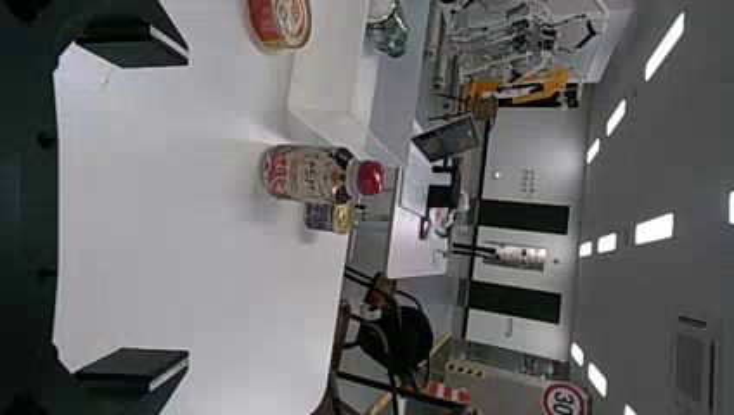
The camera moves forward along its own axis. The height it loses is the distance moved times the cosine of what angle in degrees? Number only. 69
